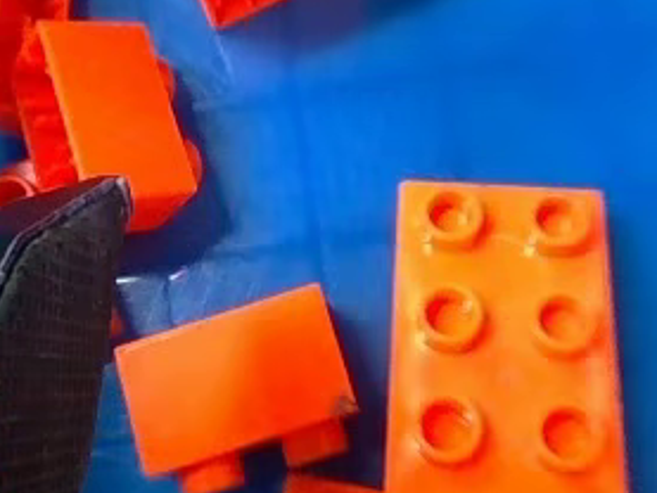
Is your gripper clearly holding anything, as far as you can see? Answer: No, nothing can clearly be seen held in my gripper, though the dark finger at the left overlaps a brick in the view.
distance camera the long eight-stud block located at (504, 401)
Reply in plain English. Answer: The depth at the long eight-stud block located at (504, 401) is 12.2 cm.
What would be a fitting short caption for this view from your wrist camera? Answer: Toy building bricks on a smooth surface
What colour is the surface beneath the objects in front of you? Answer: The surface is blue.
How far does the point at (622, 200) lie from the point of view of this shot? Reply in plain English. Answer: The depth at the point at (622, 200) is 14.3 cm.
